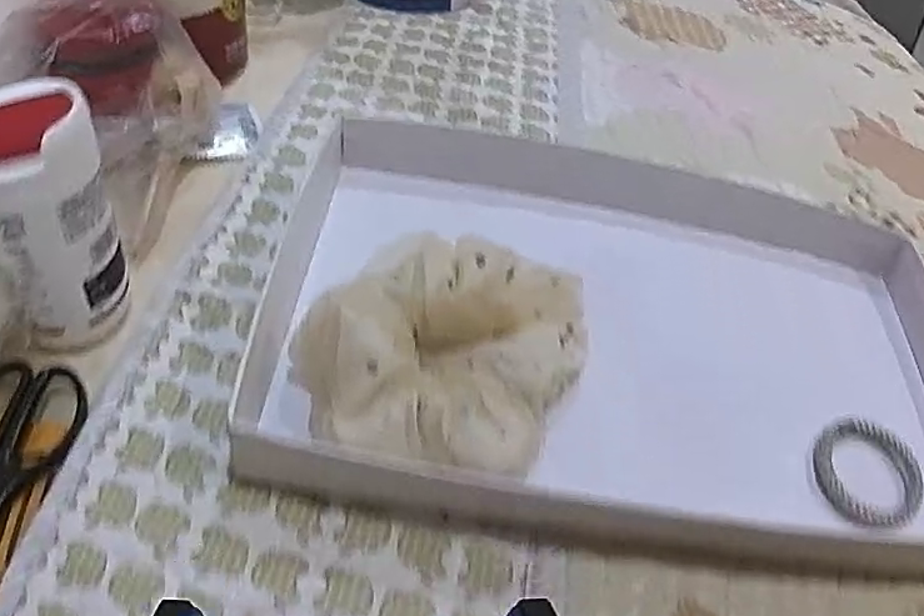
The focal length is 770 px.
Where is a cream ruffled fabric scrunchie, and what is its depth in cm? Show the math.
Position in the image: (444, 352)
Edges: (302, 323), (579, 373)
Size in pixels = √((579 − 302)² + (373 − 323)²) = 281 px
Physical size ≈ 11.0 cm
Depth = focal length × physical size ÷ size in pixels = 770 × 11.0 ÷ 281 = 30.1 cm
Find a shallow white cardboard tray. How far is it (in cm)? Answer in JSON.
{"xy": [749, 319], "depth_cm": 34.4}
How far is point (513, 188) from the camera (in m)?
0.390
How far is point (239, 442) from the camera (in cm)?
26.2
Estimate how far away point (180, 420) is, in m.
0.294
